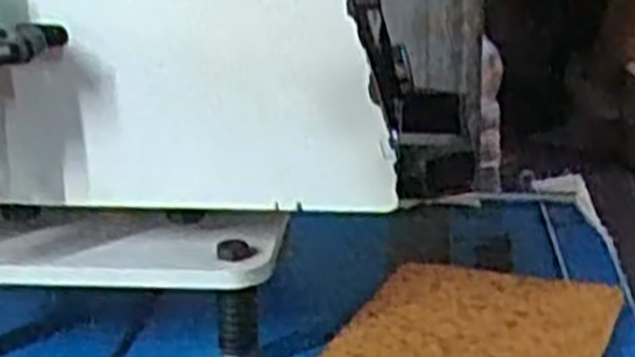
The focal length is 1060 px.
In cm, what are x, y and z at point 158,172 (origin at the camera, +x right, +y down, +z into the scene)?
(-8.0, -0.3, 54.3)

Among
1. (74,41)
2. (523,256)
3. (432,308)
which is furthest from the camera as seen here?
(523,256)

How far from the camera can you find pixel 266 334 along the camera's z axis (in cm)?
63.5

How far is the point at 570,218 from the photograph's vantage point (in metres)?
0.78

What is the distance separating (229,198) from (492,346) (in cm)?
16.4

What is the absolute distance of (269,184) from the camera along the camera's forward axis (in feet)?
1.71

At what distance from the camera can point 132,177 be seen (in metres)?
0.54

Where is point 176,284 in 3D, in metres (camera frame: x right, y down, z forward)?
(-0.072, 0.054, 0.541)

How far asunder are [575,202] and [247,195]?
34.6cm

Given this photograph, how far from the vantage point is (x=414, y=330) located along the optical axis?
586mm

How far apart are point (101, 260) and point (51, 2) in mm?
131

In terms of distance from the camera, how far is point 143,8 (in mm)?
500

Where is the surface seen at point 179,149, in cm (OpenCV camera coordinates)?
(-7.0, -1.5, 54.0)

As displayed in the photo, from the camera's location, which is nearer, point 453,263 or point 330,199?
point 330,199

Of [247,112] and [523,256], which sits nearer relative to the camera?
[247,112]

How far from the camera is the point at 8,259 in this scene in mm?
543

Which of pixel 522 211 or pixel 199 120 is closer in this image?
pixel 199 120

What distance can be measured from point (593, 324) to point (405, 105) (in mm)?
163

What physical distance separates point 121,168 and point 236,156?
6.3cm

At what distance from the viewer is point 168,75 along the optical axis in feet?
1.69

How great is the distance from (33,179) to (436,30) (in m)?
1.09

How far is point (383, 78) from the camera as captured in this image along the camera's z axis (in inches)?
22.33

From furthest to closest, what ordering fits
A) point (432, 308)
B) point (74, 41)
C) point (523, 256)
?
point (523, 256)
point (432, 308)
point (74, 41)
